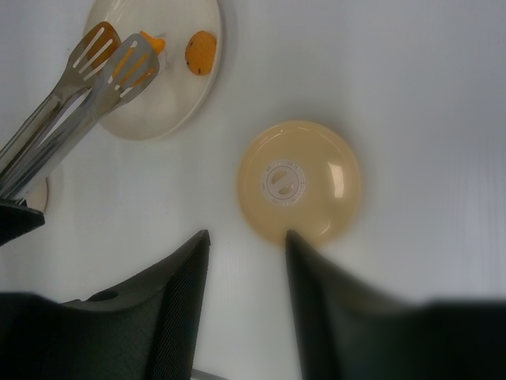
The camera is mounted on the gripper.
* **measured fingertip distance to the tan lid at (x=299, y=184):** 137 millimeters
